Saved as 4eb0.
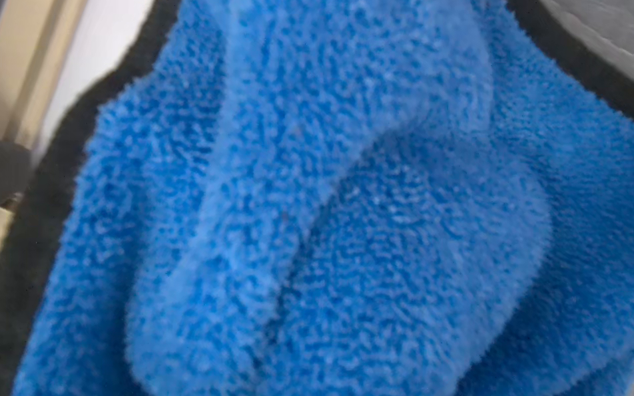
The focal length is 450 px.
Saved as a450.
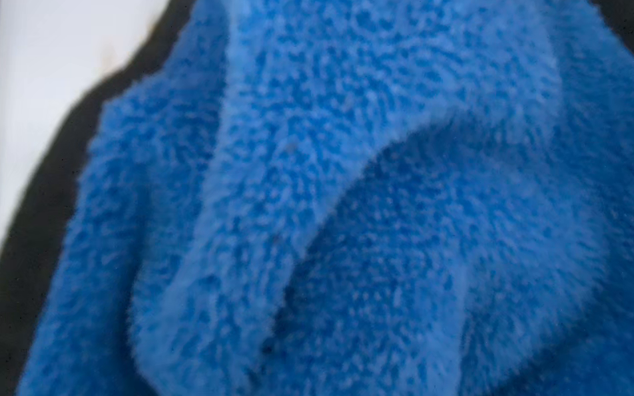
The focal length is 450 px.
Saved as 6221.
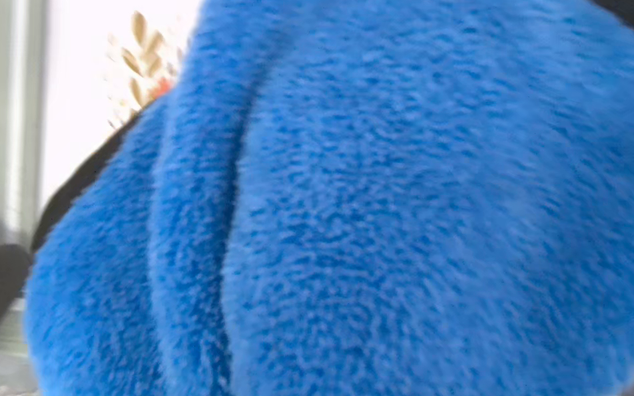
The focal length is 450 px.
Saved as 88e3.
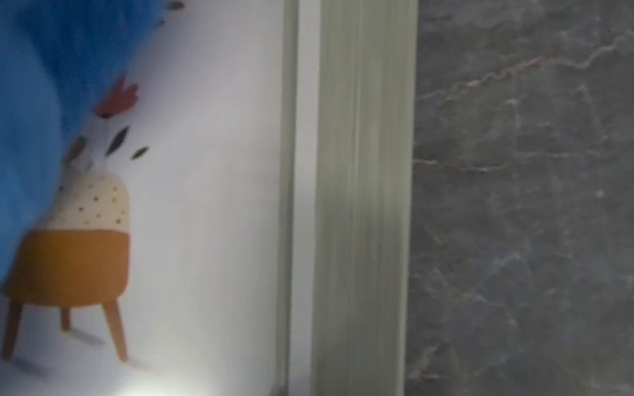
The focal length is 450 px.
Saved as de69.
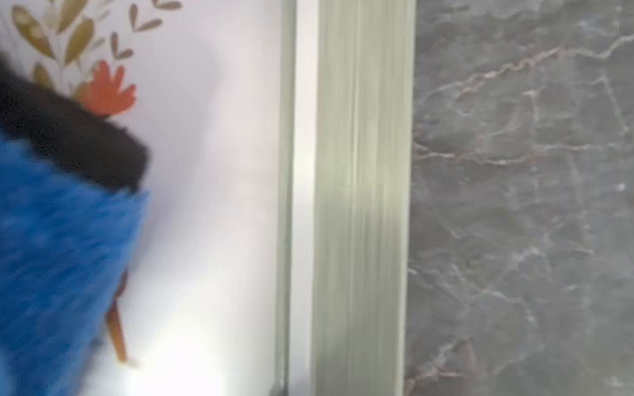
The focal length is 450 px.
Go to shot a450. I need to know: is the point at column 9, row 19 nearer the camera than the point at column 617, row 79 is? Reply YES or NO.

NO

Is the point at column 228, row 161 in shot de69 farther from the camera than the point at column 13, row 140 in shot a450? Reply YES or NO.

NO

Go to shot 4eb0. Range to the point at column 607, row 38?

7.7 inches

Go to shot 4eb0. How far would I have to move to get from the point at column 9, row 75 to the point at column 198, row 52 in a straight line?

6.6 inches

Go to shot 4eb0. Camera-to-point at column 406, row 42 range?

2.6 inches

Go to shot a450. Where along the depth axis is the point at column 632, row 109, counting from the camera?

3.2 inches

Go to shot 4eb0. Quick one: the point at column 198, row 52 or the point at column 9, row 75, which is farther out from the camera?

the point at column 9, row 75

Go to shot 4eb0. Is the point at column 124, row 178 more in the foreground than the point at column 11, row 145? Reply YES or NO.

YES

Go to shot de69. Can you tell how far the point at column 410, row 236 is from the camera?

4.0 inches

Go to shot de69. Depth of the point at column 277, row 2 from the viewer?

3.8 inches

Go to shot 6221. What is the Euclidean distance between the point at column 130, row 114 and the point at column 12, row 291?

3.3 inches

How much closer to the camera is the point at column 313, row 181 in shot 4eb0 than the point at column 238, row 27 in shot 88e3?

1.4 inches

